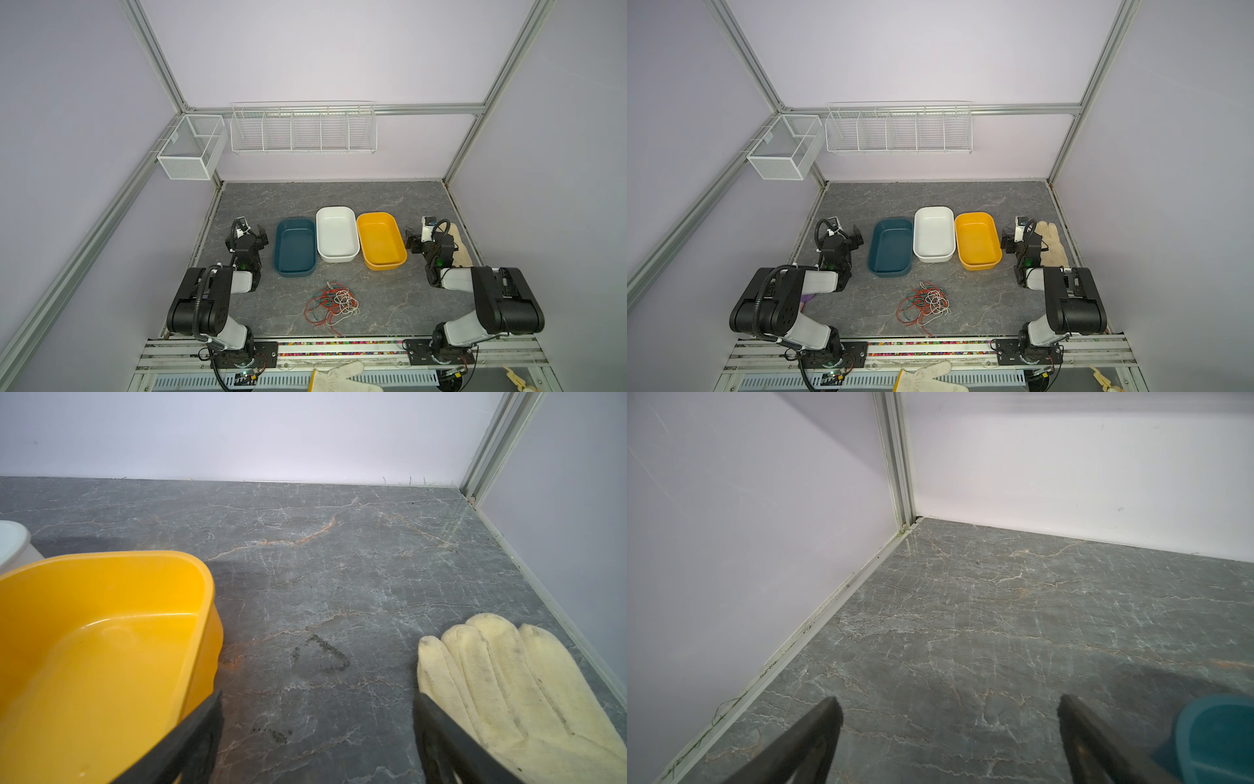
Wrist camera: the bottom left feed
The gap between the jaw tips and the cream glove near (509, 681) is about 6.5 in.
